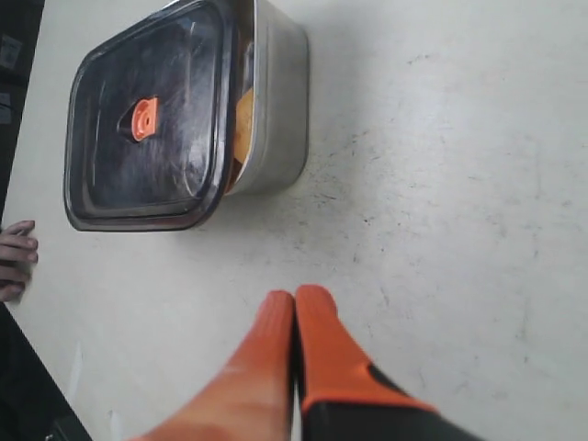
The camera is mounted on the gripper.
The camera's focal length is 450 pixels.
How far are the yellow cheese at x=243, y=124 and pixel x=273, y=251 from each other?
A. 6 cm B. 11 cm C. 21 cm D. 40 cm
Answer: B. 11 cm
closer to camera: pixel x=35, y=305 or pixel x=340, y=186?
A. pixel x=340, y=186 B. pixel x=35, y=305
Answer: A. pixel x=340, y=186
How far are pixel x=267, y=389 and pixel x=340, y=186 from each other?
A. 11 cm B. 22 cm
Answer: B. 22 cm
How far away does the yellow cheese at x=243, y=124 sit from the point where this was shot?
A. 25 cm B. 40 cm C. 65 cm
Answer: A. 25 cm
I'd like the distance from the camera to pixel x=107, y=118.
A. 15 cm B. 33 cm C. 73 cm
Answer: B. 33 cm
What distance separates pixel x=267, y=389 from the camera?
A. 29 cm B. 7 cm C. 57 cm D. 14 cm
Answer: B. 7 cm
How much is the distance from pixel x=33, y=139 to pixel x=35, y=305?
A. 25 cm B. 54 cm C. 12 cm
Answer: A. 25 cm
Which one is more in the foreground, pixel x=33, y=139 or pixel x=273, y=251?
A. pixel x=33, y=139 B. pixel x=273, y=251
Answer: B. pixel x=273, y=251
